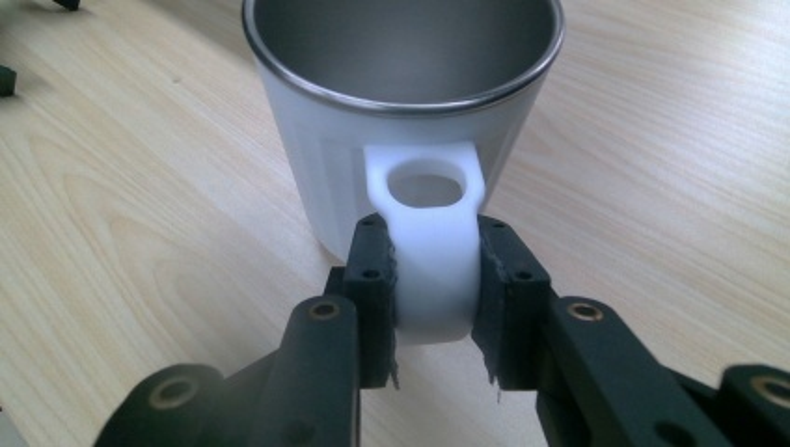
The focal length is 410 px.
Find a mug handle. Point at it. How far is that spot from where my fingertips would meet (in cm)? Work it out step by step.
Where the fingertips would meet: pixel (426, 246), depth ≈ 11.2 cm
Mug handle: pixel (440, 216), depth ≈ 9.0 cm
Forward = object depth − fingertip depth = 9.0 − 11.2 = -2.2 cm
Right of the fingertips ≈ 0.1 cm
Down from the fingertips ≈ -0.8 cm
Total distance = √(forward² + right² + down²) = √((-2.2)² + 0.1² + (-0.8)²) = 2.3 cm
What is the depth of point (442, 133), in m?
0.095
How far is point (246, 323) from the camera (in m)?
0.169
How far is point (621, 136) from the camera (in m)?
0.221
